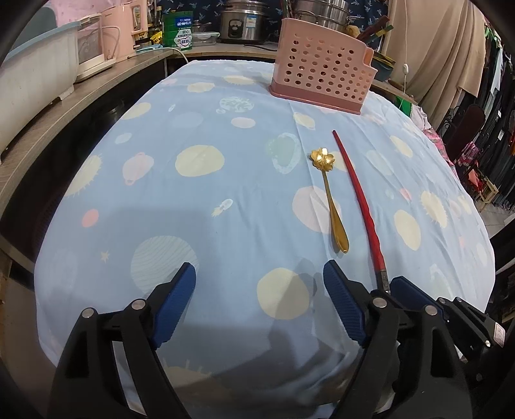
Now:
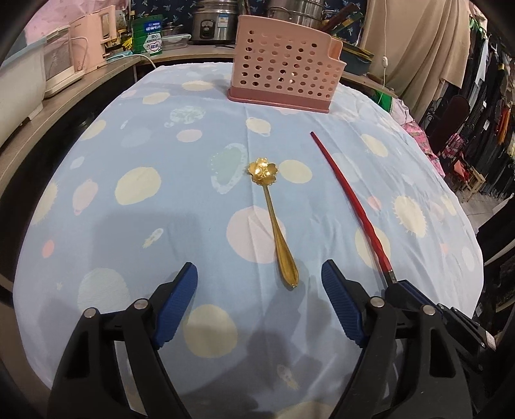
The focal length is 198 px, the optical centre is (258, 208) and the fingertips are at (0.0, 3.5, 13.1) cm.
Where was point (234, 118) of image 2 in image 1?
[281, 111]
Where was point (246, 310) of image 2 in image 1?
[315, 274]
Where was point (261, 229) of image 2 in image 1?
[321, 205]
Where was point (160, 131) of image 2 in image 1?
[212, 116]
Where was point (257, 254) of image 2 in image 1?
[321, 226]
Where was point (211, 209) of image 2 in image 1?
[277, 186]
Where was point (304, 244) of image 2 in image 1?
[355, 222]
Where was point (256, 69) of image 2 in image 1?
[299, 69]
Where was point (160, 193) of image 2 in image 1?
[223, 169]
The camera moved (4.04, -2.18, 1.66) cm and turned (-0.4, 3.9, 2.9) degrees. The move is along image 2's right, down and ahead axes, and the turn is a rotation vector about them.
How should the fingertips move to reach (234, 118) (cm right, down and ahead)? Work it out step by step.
Same point in image 1: (281, 111)
Lens distortion: too large to triangulate
Depth ≈ 24.5 cm
Right of the camera ≈ -3.2 cm
Down from the camera ≈ -12.2 cm
Offset = (right, down, depth) − fingertips = (-3.2, -12.2, 24.5) − (0.0, 3.5, 13.1) = (-3.2, -15.7, 11.4) cm
If I closed now, would that point be between the fingertips? no
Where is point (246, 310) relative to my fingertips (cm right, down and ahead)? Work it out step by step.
Same point in image 1: (315, 274)
Lens distortion: too large to triangulate
Depth ≈ 11.3 cm
Right of the camera ≈ -0.7 cm
Down from the camera ≈ 6.4 cm
Offset = (right, down, depth) − fingertips = (-0.7, 6.4, 11.3) − (0.0, 3.5, 13.1) = (-0.7, 2.9, -1.8) cm
If I closed now, would that point be between the fingertips? no
